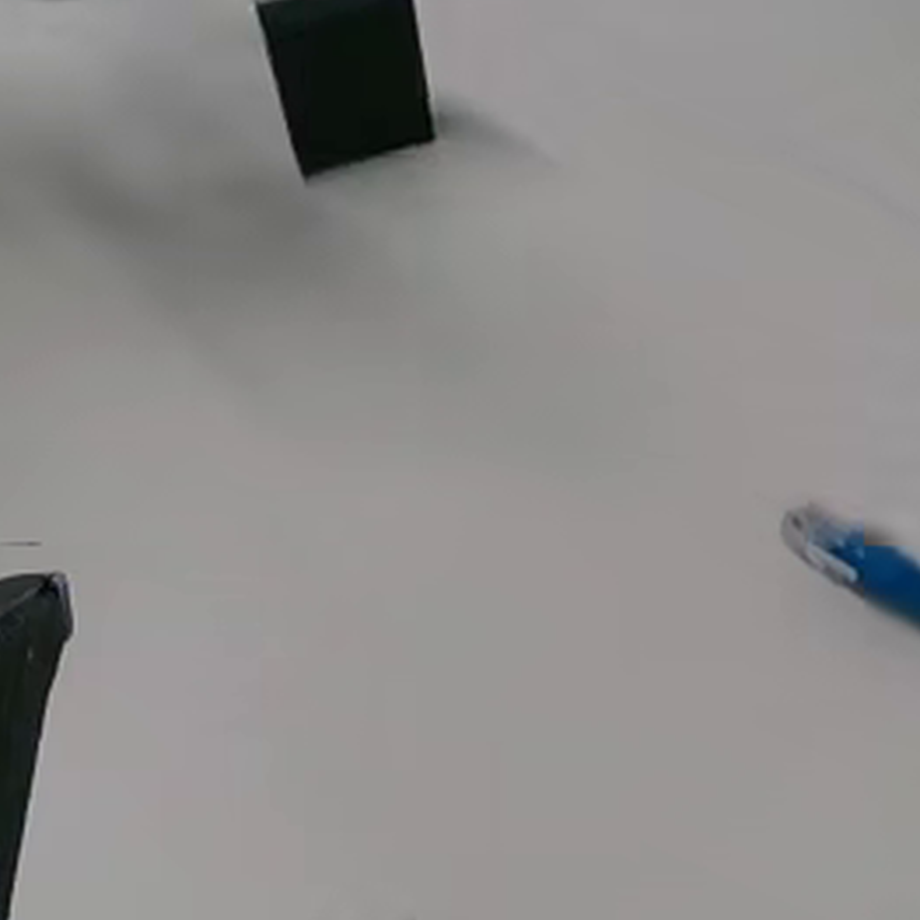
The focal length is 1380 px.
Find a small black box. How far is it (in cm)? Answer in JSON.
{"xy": [341, 36], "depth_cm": 39.3}
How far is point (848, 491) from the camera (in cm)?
30.6
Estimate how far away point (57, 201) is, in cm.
43.5
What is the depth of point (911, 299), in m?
0.340
